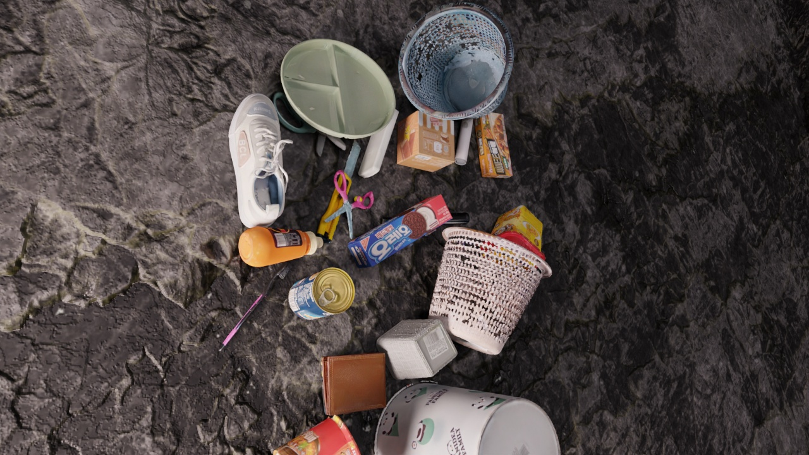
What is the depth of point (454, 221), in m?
1.179
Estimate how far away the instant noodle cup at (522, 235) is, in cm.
127.1
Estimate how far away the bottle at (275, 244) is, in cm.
99.0
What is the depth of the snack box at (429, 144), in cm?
119.8
